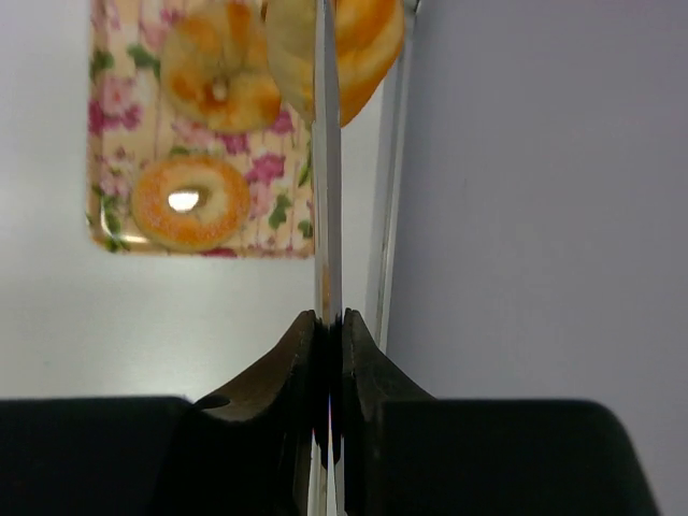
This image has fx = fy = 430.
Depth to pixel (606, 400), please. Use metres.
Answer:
0.324m
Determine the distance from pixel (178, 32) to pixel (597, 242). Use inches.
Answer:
14.7in
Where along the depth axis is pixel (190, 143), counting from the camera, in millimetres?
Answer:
376mm
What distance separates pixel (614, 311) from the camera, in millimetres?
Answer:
323mm
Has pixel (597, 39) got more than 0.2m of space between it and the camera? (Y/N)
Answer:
Y
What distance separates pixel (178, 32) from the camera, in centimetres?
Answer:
33.8cm
